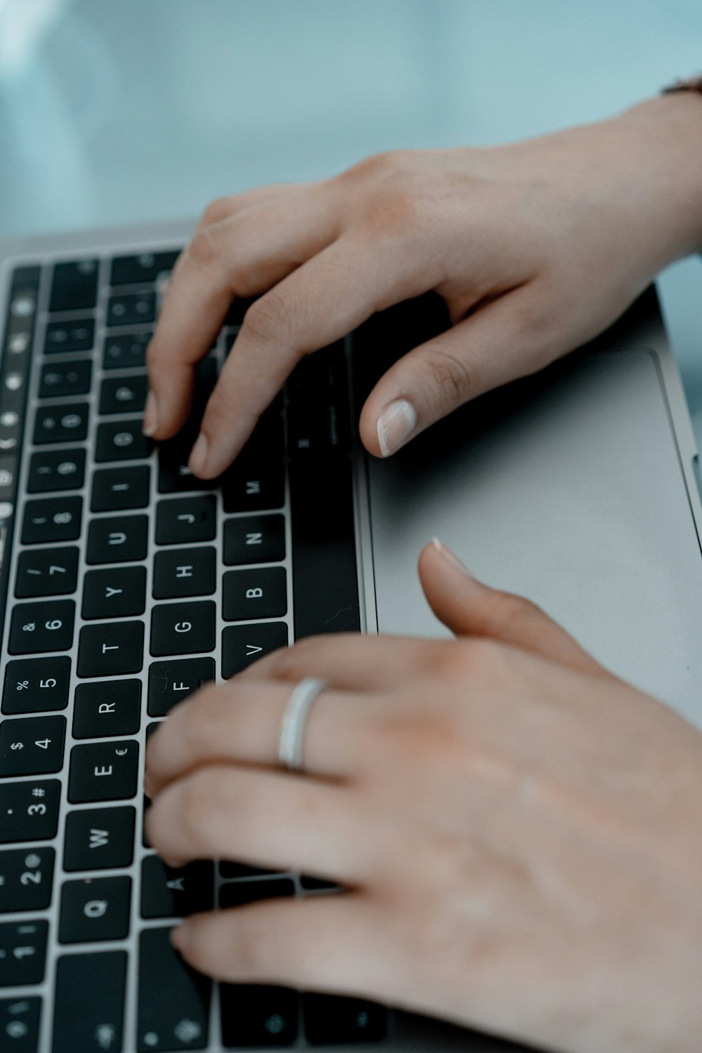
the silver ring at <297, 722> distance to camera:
35 centimetres.
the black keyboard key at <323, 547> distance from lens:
43 centimetres.
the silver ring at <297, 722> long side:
2 centimetres.
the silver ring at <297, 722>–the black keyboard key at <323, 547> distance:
9 centimetres.
